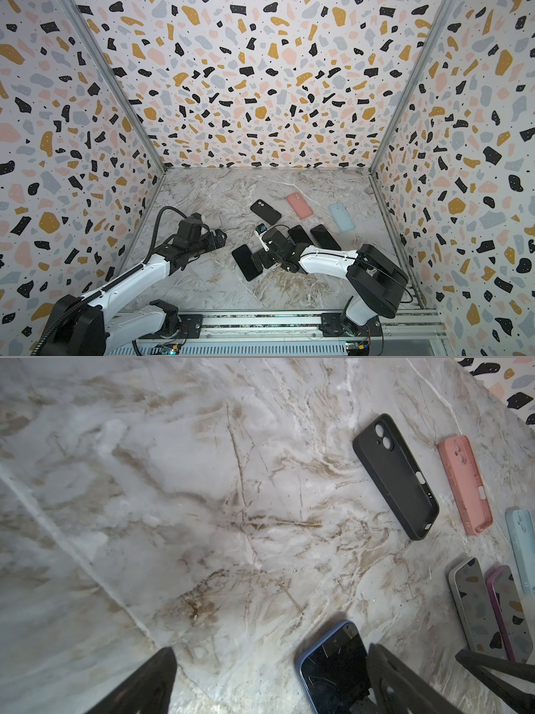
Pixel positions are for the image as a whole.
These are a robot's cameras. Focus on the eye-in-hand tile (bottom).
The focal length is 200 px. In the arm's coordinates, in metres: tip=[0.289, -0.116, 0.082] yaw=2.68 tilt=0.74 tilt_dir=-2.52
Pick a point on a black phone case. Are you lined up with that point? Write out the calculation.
Black phone case: pixel (396, 478)
Spot straight below the gripper: (234, 628)
Error right in the picture ≈ 0.206 m
Error up in the picture ≈ 0.160 m
Picture right, in the arm's axes = (cos(yaw), sin(yaw)) = (cos(2.68), sin(2.68)) = (-0.895, 0.445)
Picture up, in the arm's axes = (-sin(yaw), cos(yaw)) = (-0.445, -0.895)
Move = error right * picture right + error up * picture up = 0.206 * (-0.895, 0.445) + 0.160 * (-0.445, -0.895) = (-0.256, -0.052) m
New position = tip + move = (0.289, -0.116) + (-0.256, -0.052) = (0.033, -0.168) m
Distance to move = sqrt((-0.256)^2 + (-0.052)^2) = 0.261 m
Lined up (within 0.02 m)? 0.261 >= 0.02, so no
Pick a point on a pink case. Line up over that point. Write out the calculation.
Pink case: pixel (465, 484)
Spot straight below the gripper: (234, 628)
Error right in the picture ≈ 0.369 m
Error up in the picture ≈ 0.181 m
Picture right, in the arm's axes = (cos(yaw), sin(yaw)) = (cos(2.68), sin(2.68)) = (-0.895, 0.445)
Picture up, in the arm's axes = (-sin(yaw), cos(yaw)) = (-0.445, -0.895)
Move = error right * picture right + error up * picture up = 0.369 * (-0.895, 0.445) + 0.181 * (-0.445, -0.895) = (-0.411, 0.002) m
New position = tip + move = (0.289, -0.116) + (-0.411, 0.002) = (-0.122, -0.114) m
Distance to move = sqrt((-0.411)^2 + 0.002^2) = 0.411 m
Lined up to begin with (within 0.02 m)? 0.411 >= 0.02, so no
